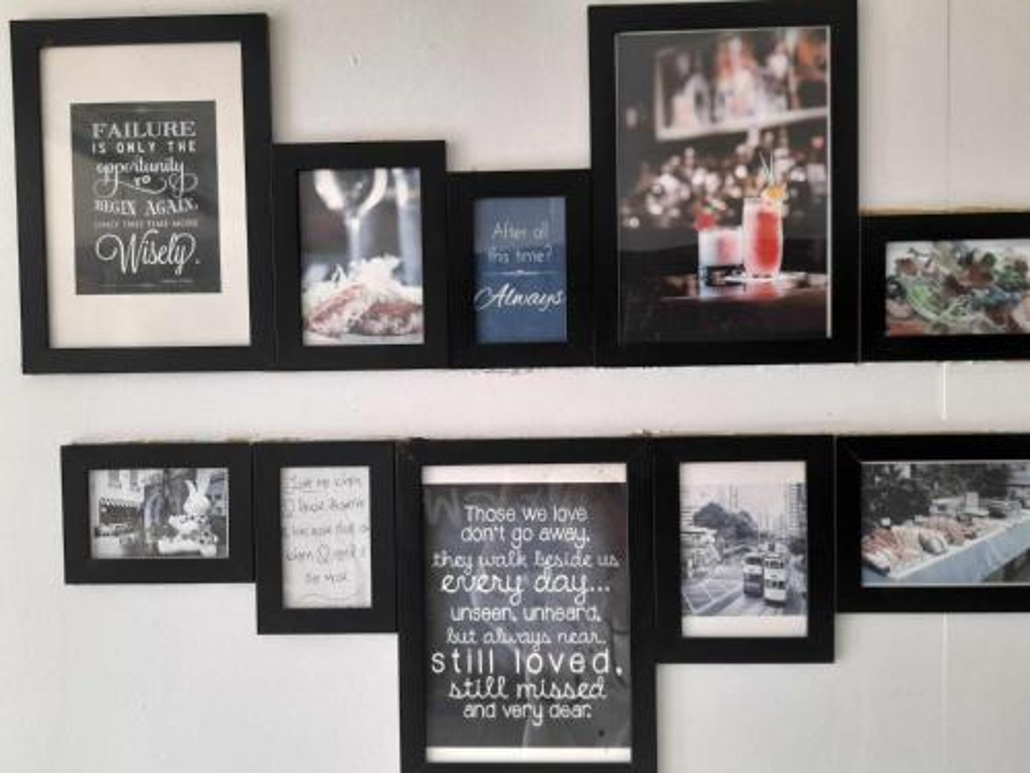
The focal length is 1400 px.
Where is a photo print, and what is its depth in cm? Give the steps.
Position in the image: (724, 184)
Endpoints: (719, 341), (724, 31)
Size in pixels = √((724 − 719)² + (341 − 31)²) = 310 px
Actual size ≈ 28.4 cm
Distance = focal length × actual size ÷ size in pixels = 1400 × 28.4 ÷ 310 = 128.3 cm
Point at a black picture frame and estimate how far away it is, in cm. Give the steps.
Position in the image: (36, 196)
Endpoints: (139, 19), (143, 370)
Size in pixels = √((143 − 139)² + (370 − 19)²) = 351 px
Actual size ≈ 32.6 cm
Distance = focal length × actual size ÷ size in pixels = 1400 × 32.6 ÷ 351 = 130.0 cm
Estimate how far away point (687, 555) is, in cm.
130.5
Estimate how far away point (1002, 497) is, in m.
1.294
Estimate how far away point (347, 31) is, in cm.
129.8
